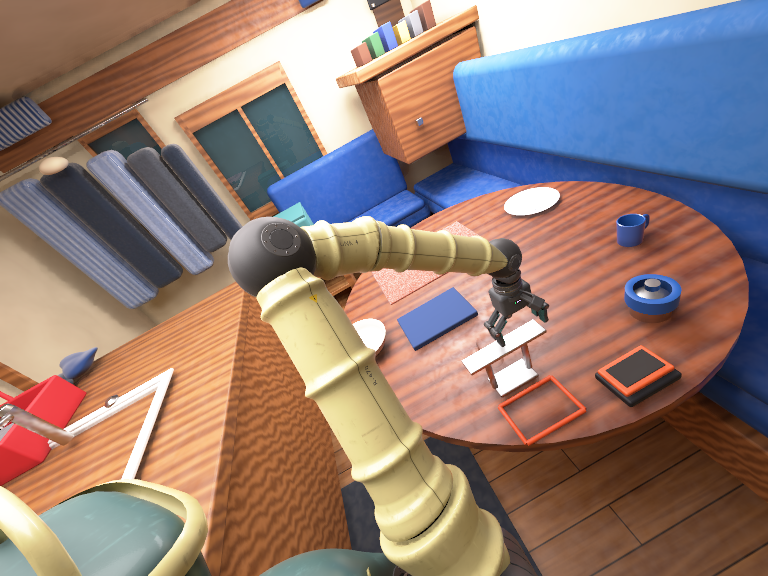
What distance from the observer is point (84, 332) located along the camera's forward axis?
2.294m

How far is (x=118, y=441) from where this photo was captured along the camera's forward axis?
3.695ft

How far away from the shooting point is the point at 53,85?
81.47 inches

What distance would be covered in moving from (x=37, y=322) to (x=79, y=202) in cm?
81.4

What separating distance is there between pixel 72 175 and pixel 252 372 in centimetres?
188.8

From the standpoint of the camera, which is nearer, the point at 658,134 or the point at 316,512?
the point at 658,134

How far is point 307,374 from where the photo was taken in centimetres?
39.0

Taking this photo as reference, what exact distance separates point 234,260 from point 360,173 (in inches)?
95.90

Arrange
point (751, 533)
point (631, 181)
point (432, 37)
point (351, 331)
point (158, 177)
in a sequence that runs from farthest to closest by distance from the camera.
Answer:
1. point (158, 177)
2. point (432, 37)
3. point (631, 181)
4. point (751, 533)
5. point (351, 331)

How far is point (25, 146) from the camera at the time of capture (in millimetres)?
2155

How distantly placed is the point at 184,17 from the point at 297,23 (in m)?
0.730

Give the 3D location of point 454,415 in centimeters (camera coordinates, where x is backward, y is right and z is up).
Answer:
(-88.5, 19.7, -35.6)

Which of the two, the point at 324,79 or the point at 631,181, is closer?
the point at 631,181

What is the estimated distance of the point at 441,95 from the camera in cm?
200.2

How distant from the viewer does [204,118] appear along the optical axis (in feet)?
7.692

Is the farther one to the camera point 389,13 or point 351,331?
point 389,13

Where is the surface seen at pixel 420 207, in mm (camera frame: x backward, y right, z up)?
(-2507, 289, 637)

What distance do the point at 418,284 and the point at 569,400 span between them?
73.1cm

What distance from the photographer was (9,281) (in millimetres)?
2003

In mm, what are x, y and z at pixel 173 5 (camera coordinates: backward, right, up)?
(-1945, -1291, 1733)

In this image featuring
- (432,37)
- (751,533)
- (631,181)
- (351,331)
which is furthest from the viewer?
(432,37)

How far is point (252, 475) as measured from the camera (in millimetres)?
1016

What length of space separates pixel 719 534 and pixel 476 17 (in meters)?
2.572
